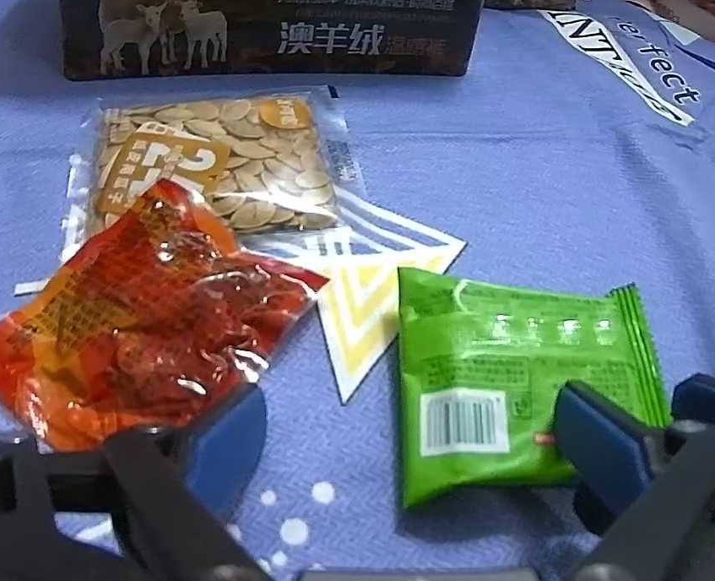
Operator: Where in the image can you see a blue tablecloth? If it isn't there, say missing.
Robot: 572,192
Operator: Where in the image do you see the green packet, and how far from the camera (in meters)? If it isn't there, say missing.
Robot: 488,370, 0.162 m
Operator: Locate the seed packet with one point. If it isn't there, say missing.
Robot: 226,167
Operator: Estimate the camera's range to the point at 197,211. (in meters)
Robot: 0.198 m
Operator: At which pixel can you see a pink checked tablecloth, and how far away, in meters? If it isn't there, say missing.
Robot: missing
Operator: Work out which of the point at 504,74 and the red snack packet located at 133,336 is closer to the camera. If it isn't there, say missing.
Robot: the red snack packet located at 133,336
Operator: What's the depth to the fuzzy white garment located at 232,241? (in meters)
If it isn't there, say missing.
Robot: missing
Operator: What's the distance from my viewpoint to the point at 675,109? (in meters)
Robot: 0.312 m
